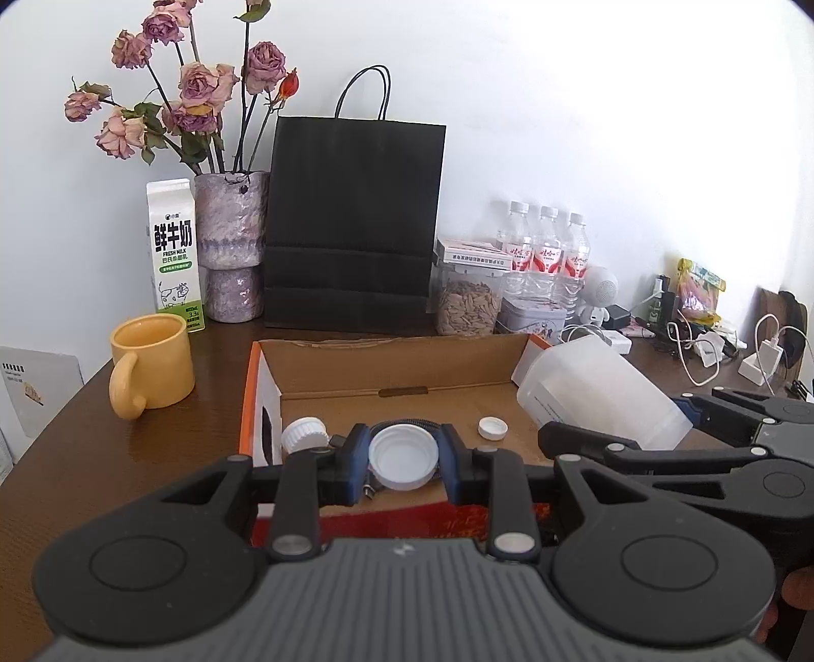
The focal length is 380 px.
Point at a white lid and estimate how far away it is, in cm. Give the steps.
Position in the image: (405, 464)
Opposite edges: (403, 423), (403, 491)
Apparent span = 491 − 423 = 68 px
Real span ≈ 2.5 cm
Distance from the camera = focal length × real span / apparent span = 380 × 2.5 / 68 = 14.0 cm
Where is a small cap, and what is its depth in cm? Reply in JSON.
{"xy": [492, 428], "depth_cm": 37.4}
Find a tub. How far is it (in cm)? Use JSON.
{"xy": [601, 392], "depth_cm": 16.3}
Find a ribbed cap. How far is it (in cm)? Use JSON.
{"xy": [304, 433], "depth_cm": 29.6}
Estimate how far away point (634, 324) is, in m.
0.731
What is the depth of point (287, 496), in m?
0.075
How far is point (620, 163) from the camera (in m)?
0.625
